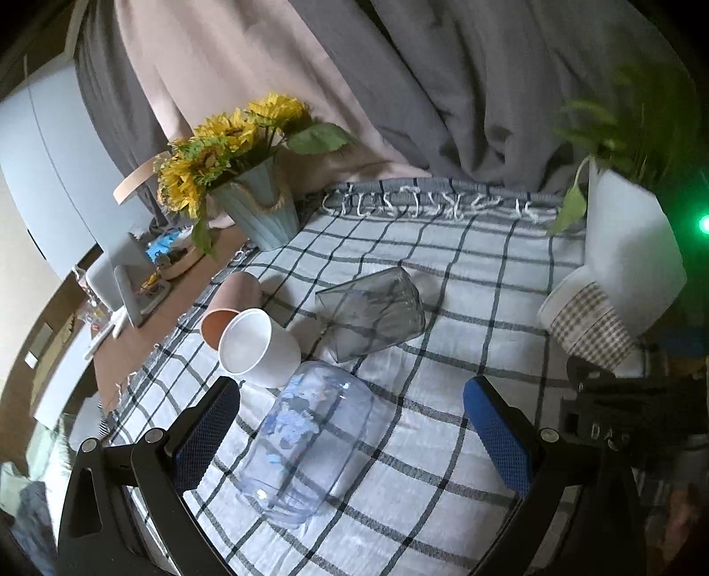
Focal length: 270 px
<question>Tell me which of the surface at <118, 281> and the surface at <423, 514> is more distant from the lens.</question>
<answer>the surface at <118, 281></answer>
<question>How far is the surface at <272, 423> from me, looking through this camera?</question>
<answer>approx. 16.5 cm</answer>
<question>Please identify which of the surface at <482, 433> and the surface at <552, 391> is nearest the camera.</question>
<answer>the surface at <482, 433></answer>
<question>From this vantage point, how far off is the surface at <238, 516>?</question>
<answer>approx. 17.1 cm</answer>
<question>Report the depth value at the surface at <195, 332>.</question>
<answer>approx. 37.7 cm</answer>
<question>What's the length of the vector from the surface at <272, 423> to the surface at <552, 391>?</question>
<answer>approx. 22.0 cm</answer>
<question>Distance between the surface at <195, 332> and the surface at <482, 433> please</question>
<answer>approx. 41.5 cm</answer>
